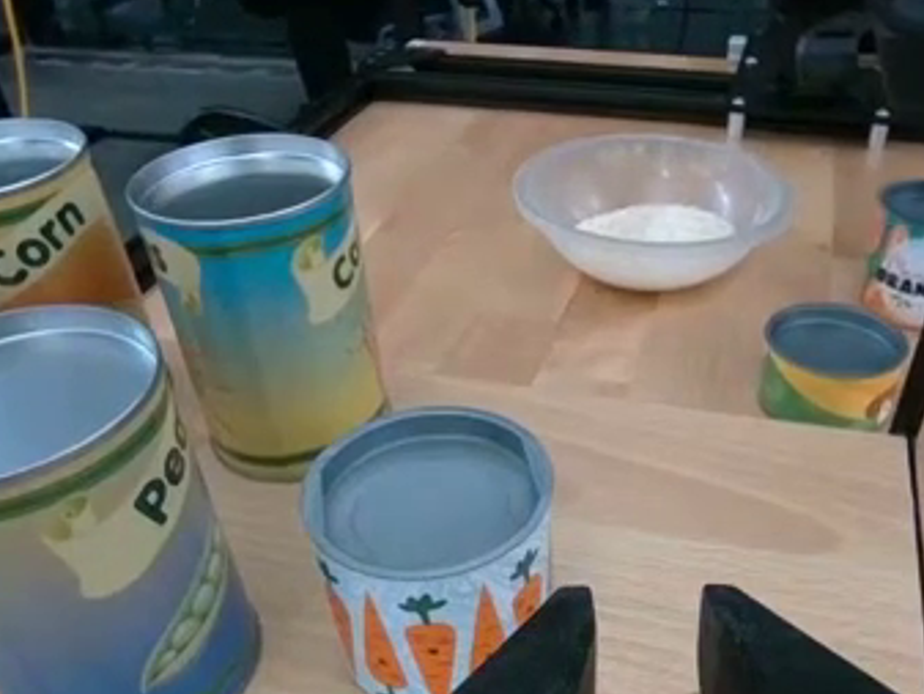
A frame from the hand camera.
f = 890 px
<question>With the gripper camera fixed, should the silver-topped can seen at (x=6, y=445) be shifted right or left to centre it horizontally?</question>
<answer>Right</answer>
<question>Relative to the camera, is the silver-topped can seen at (x=6, y=445) closer or farther than the blue-and-yellow can seen at (x=242, y=204)?</question>
<answer>Closer</answer>
<question>Relative to the blue-and-yellow can seen at (x=242, y=204), is the silver-topped can seen at (x=6, y=445) up or down in the image?</question>
<answer>Down</answer>
<question>which direction does the silver-topped can seen at (x=6, y=445) need to be dragged to reach the carrot label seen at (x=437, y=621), right or left?</question>
<answer>Right</answer>
